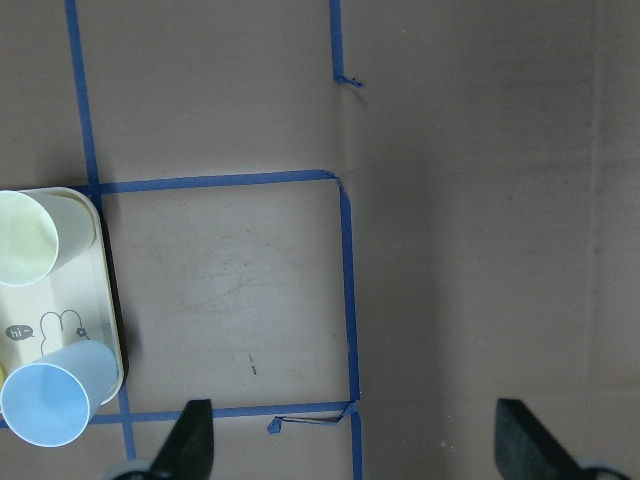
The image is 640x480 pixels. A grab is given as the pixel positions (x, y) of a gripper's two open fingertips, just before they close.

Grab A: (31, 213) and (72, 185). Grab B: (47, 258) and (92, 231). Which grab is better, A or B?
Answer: A

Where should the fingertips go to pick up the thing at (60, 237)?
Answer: [[36, 176], [85, 268]]

